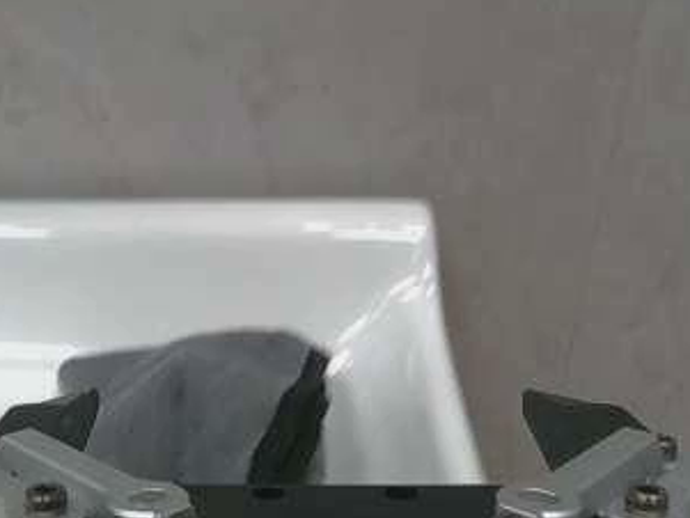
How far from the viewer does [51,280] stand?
36.5cm

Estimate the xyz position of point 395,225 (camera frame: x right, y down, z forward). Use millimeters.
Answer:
(20, -14, 378)

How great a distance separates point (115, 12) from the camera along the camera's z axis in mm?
343

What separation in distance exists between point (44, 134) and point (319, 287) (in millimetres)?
133

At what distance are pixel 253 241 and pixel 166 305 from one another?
4.5 centimetres

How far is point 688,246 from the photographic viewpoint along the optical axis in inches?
17.27

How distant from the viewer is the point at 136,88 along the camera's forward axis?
36.2cm

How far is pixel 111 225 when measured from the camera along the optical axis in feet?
1.202

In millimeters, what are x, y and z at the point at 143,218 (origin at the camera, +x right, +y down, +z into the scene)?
(-85, -17, 370)

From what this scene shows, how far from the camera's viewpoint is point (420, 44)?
366mm

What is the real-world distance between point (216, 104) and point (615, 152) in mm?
178

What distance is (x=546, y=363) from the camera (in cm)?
47.0

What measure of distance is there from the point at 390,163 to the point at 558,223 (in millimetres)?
87

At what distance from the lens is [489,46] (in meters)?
0.371

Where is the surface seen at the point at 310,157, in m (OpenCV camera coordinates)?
(-0.016, -0.045, 0.389)

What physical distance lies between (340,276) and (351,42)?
0.315 feet

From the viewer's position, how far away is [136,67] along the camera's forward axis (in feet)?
1.171

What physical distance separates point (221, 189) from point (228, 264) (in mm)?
40
